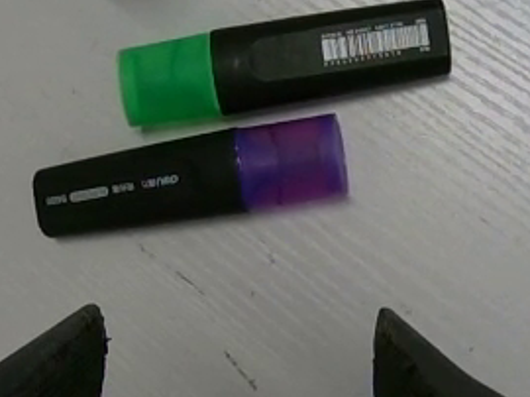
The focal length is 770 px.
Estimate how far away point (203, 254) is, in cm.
25.9
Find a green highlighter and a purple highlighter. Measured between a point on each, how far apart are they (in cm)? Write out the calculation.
Green highlighter: pixel (226, 71), depth: about 24.0 cm
Purple highlighter: pixel (275, 164), depth: about 23.8 cm
Difference in the image plane: about 3.3 cm
Depth difference = 24.0 - 23.8 = 0.2 cm
Straight-line distance = sqrt(difference in the image plane^2 + depth difference^2) = sqrt(3.3^2 + 0.2^2) = 3.3 cm
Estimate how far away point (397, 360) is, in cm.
11.8
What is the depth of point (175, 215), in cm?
25.0
